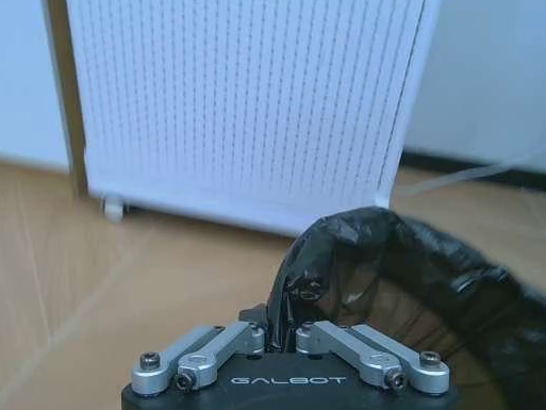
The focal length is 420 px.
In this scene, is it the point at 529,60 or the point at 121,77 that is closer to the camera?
the point at 121,77

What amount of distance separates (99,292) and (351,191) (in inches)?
16.98

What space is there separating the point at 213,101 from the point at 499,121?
2.559 ft

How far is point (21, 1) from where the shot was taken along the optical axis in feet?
2.228

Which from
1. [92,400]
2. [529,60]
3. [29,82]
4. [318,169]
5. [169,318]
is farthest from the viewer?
[529,60]

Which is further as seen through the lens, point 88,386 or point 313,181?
point 313,181

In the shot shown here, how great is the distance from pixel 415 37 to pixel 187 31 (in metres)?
0.320

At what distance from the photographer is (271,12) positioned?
58.5cm

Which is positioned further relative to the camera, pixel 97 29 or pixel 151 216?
pixel 151 216

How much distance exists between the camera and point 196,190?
747 millimetres

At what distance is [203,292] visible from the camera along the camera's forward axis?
2.187 ft

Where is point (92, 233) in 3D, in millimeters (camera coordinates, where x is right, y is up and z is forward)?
(-343, -55, 777)

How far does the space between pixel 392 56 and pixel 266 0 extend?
0.187 metres

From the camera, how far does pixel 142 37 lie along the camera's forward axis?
0.642 metres

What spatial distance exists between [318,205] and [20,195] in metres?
0.637

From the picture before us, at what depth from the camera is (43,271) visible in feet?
2.205

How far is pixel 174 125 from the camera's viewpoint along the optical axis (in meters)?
0.698

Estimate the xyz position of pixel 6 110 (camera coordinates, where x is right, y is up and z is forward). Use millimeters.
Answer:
(-514, 183, 788)

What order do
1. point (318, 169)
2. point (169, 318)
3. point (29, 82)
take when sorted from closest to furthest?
point (169, 318)
point (318, 169)
point (29, 82)

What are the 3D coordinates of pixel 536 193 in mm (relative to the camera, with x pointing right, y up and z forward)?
(682, 29, 1111)

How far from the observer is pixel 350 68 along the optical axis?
0.596 metres

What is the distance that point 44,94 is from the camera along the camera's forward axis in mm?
753

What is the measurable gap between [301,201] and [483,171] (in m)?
0.660
